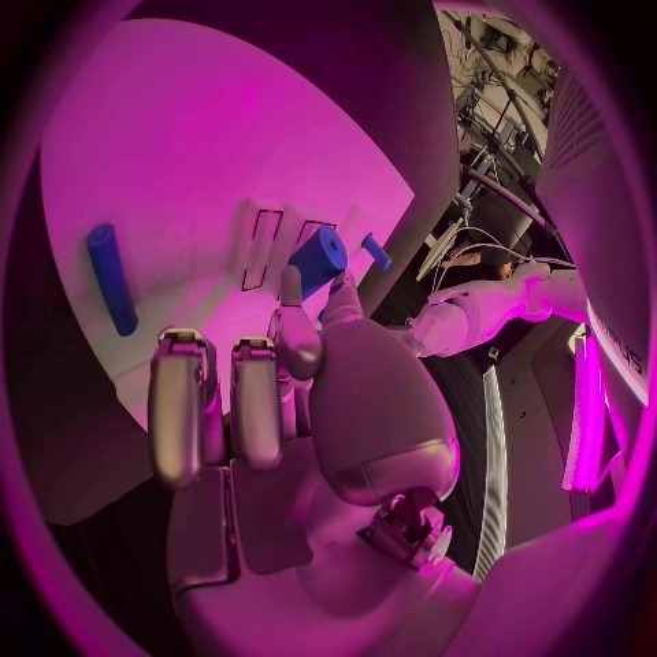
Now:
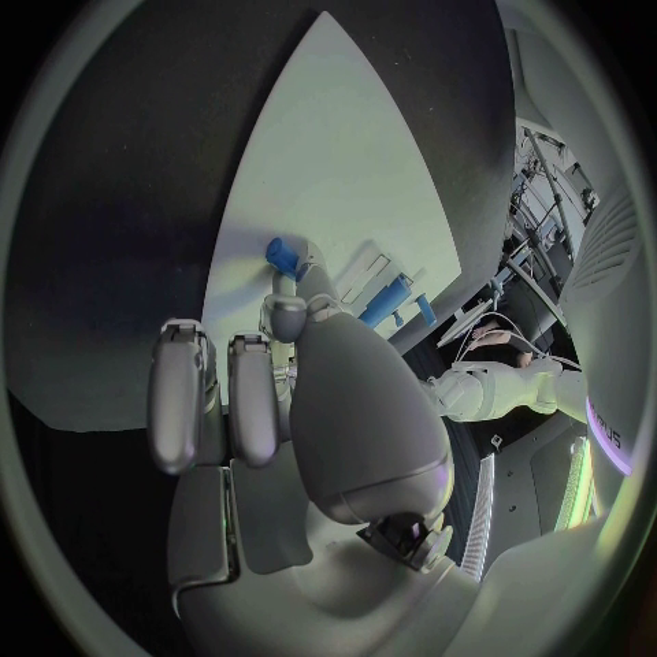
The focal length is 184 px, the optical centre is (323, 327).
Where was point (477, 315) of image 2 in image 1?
[450, 237]
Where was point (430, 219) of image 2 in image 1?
[334, 139]
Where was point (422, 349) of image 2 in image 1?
[402, 287]
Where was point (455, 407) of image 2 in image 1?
[438, 344]
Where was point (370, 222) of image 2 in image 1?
[230, 182]
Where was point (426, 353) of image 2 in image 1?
[407, 290]
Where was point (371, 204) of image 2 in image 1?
[217, 160]
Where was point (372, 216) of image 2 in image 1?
[230, 173]
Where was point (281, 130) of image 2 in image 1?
out of view
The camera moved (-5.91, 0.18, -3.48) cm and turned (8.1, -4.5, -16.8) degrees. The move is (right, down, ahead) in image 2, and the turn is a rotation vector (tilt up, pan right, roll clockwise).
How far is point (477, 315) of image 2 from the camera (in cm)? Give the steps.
In image 1: (450, 237)
Lens distortion: too large to triangulate
Depth by eye: about 128.4 cm
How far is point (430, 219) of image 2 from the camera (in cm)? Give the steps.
In image 1: (334, 139)
Lens distortion: too large to triangulate
Depth by eye: about 14.8 cm
